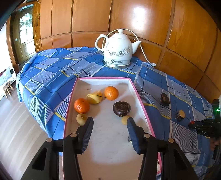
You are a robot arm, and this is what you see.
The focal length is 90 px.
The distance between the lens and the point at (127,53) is 0.359 m.
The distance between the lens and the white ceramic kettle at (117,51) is 0.347 m.
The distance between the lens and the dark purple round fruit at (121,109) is 0.202 m.
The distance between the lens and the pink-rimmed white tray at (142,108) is 0.205 m.
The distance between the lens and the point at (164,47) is 0.385 m.
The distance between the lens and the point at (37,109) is 0.197 m.
